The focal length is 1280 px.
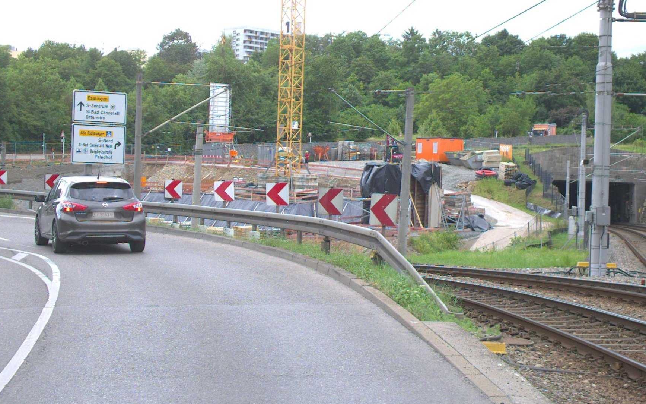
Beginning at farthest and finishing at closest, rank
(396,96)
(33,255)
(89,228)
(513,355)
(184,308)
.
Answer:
(396,96) > (33,255) > (89,228) > (184,308) > (513,355)

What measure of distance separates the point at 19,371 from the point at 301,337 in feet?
11.4

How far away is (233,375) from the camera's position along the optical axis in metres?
10.7

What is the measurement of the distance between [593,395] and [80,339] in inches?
205

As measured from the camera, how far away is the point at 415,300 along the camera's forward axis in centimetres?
1620

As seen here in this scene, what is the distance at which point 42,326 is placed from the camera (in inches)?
555

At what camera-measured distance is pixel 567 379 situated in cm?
1189

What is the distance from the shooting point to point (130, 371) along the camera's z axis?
1103 cm

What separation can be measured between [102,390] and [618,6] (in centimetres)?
2547

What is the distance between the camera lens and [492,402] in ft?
31.2

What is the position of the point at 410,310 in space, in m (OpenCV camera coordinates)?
(1.08, 1.34, 15.83)

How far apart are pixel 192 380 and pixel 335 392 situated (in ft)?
4.63

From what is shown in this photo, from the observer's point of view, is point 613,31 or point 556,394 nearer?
point 556,394

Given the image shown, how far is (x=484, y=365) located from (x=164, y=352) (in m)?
3.04

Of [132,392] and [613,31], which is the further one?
[613,31]

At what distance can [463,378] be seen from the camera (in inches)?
421

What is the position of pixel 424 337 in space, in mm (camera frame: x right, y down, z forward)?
(1050, 1383, 13168)

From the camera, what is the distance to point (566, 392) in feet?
36.4

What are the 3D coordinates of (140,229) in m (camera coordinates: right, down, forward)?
(-3.48, 0.52, 24.35)

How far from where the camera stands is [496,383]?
1035cm

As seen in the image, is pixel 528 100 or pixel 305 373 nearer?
pixel 305 373

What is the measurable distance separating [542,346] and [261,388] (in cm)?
589

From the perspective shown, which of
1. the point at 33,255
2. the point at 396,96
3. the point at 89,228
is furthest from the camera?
the point at 396,96
